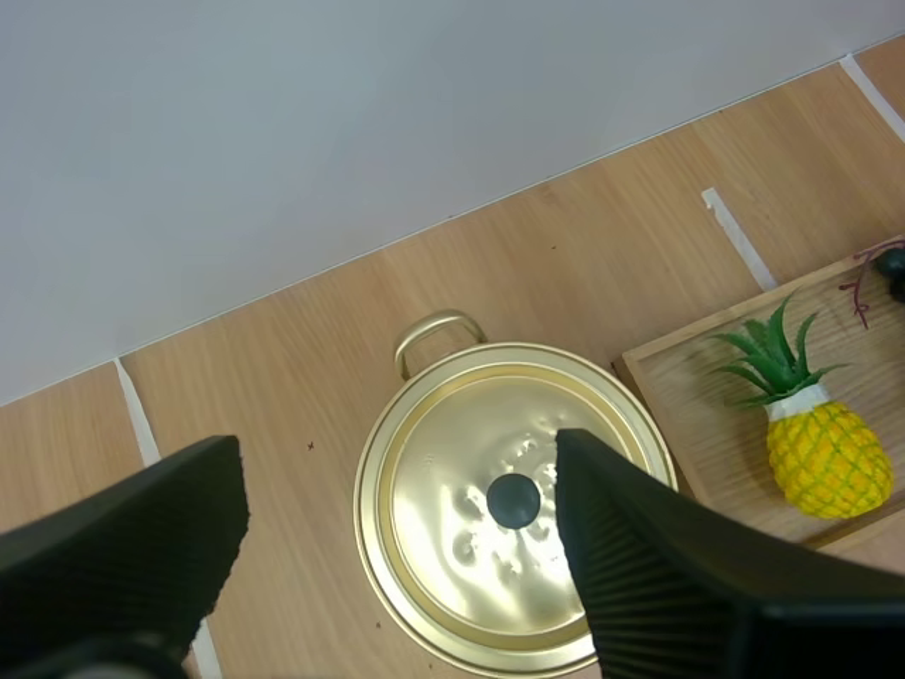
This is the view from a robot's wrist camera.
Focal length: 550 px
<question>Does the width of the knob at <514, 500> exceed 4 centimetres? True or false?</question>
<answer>false</answer>
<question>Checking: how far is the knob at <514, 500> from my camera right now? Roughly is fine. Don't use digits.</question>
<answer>twenty-eight centimetres</answer>
